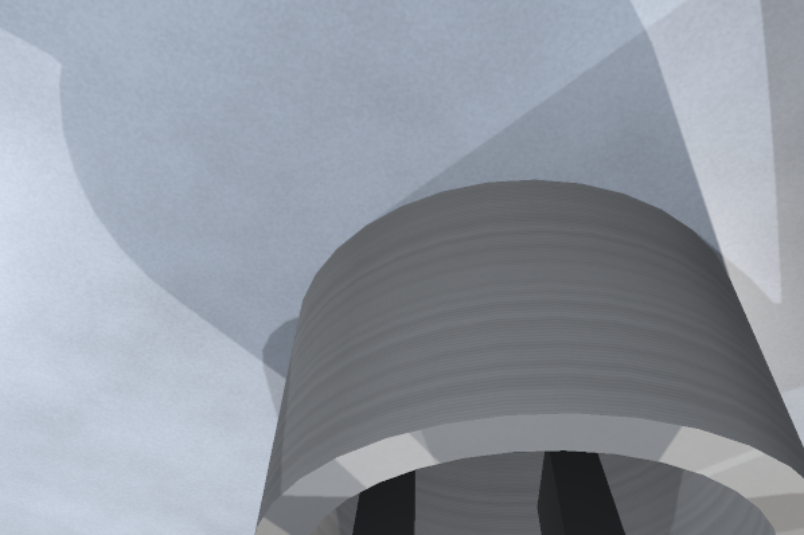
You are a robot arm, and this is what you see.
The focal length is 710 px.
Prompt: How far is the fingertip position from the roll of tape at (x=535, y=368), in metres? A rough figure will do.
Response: 0.04 metres, roughly.

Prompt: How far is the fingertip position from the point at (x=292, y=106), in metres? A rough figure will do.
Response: 0.07 metres, roughly.

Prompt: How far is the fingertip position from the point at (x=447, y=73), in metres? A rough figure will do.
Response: 0.07 metres, roughly.

